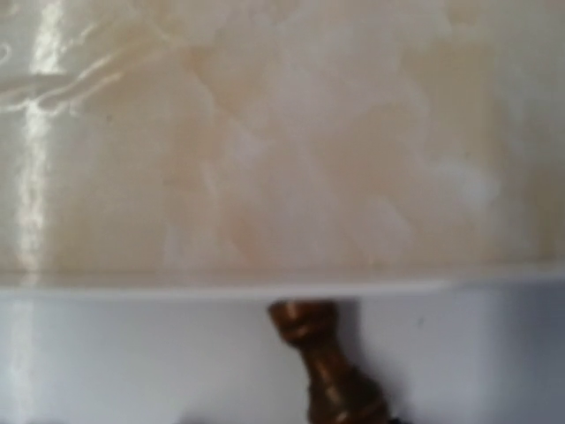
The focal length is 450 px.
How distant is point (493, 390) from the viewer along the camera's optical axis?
97 millimetres

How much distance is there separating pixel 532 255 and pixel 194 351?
0.083 metres

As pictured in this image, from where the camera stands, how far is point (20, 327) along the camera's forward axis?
96mm

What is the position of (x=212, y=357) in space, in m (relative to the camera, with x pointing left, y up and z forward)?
(0.015, -0.032, 0.097)

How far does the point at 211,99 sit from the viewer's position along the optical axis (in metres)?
0.102

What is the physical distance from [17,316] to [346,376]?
77 millimetres

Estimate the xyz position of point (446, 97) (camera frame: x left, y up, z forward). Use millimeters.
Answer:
(-40, 27, 103)

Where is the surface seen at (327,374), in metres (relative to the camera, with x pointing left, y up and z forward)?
(-0.010, -0.032, 0.086)

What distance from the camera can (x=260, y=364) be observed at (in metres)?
0.097

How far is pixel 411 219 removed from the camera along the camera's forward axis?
0.101 metres

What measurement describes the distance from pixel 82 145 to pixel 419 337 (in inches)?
3.55

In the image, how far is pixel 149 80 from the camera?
0.333 ft

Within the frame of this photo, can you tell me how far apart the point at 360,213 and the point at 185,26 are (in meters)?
0.061

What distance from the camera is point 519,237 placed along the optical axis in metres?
0.101

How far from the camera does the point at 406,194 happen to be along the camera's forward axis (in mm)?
101

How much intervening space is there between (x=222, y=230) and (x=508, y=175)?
70mm

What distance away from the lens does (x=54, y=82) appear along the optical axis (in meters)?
0.101

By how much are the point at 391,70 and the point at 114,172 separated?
69mm
